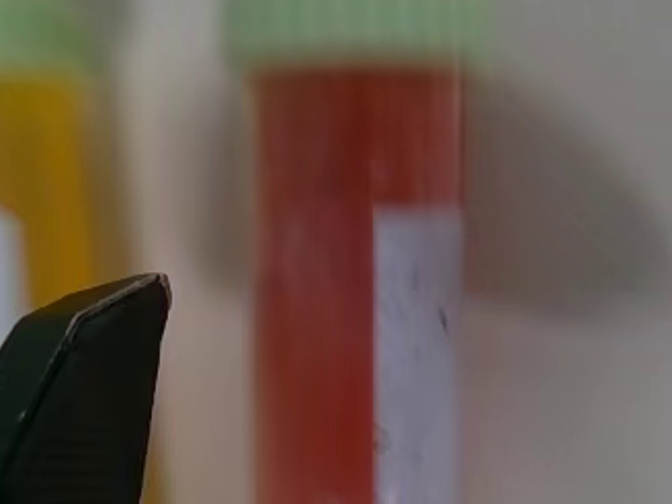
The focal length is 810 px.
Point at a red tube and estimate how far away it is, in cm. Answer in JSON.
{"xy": [343, 382], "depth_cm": 10.4}
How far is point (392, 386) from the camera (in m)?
0.104
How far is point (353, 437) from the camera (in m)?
0.105
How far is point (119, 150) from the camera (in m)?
0.122
